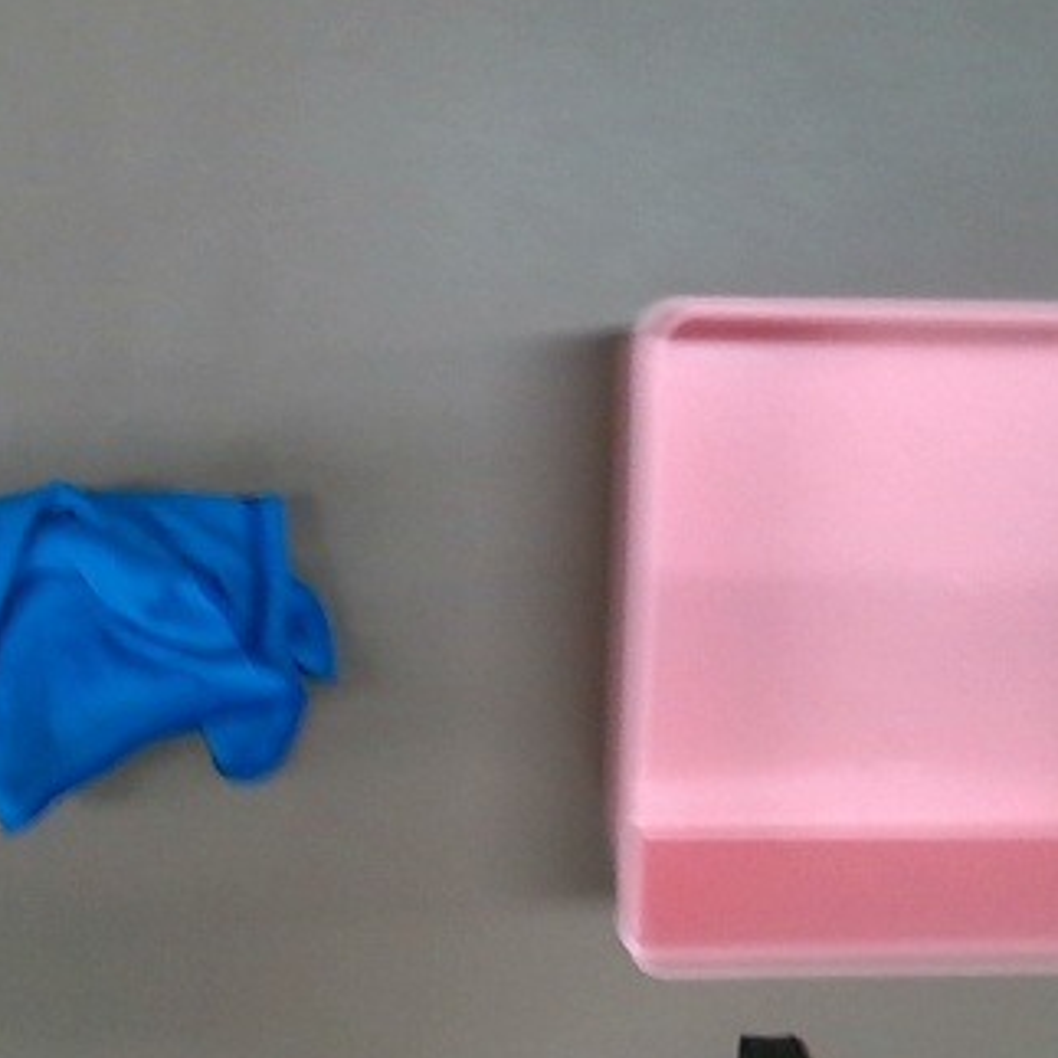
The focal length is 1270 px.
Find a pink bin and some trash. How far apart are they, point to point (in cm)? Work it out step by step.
Pink bin: at (1030, 941), depth ≈ 49.8 cm
Trash: at (116, 640), depth ≈ 50.5 cm
Difference in the image plane ≈ 38.1 cm
Depth difference = 50.5 - 49.8 = 0.7 cm
Total distance = √(difference in the image plane² + depth difference²) = √(38.1² + 0.7²) = 38.1 cm
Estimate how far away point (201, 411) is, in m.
0.518
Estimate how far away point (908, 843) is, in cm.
56.0
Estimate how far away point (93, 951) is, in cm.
57.2
